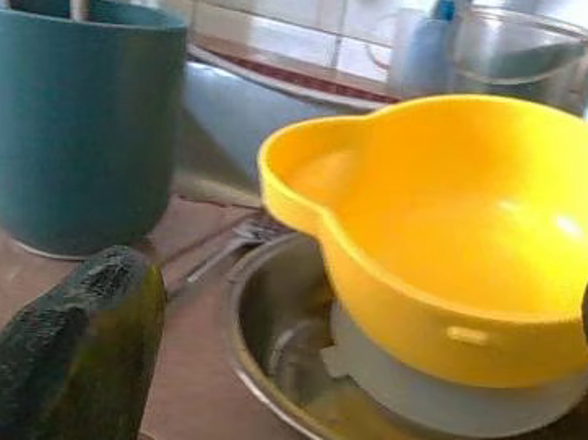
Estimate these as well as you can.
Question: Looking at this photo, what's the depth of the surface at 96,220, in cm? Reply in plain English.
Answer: About 26.6 cm from the camera.

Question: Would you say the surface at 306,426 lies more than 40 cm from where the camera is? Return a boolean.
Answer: false

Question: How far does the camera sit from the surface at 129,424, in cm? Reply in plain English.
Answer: Estimated at 8.4 cm.

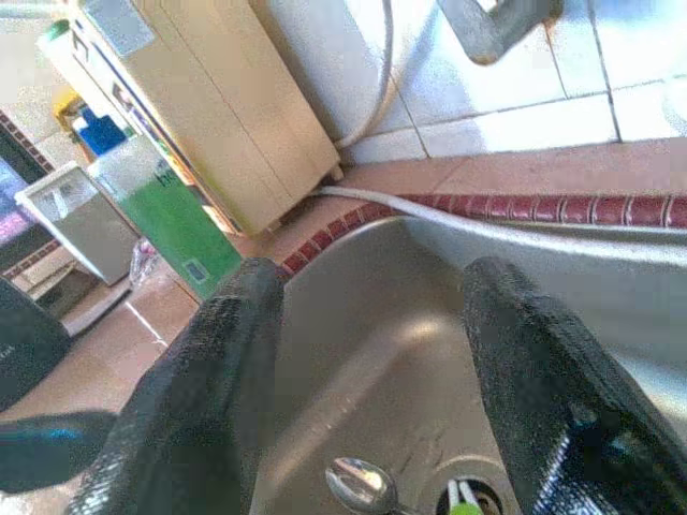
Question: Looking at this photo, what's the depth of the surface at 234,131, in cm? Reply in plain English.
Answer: About 45.2 cm from the camera.

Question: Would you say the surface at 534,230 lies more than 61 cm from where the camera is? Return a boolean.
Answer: false

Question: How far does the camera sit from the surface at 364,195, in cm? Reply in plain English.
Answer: Estimated at 45.3 cm.

